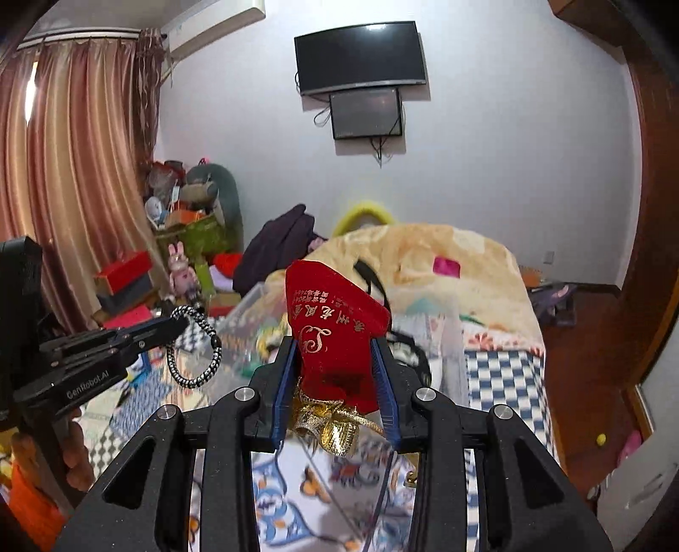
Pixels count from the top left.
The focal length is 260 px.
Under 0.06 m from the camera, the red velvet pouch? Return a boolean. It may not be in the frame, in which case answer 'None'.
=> false
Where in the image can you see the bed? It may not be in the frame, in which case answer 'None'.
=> x=501, y=374
